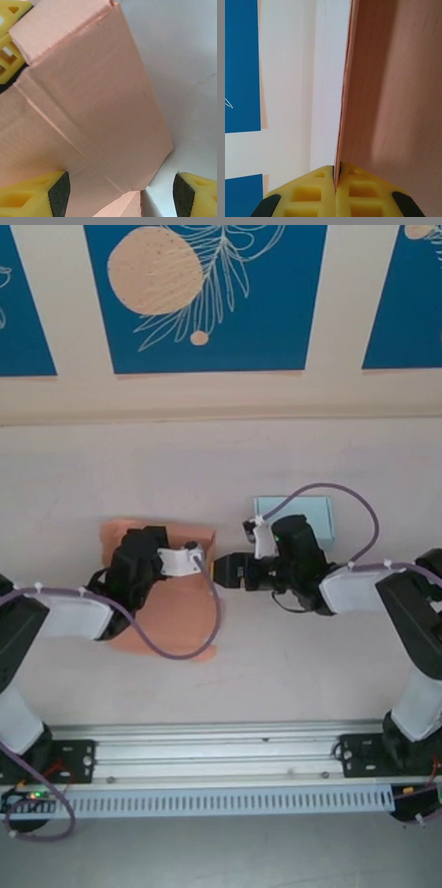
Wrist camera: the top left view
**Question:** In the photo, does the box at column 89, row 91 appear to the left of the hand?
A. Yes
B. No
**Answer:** A. Yes

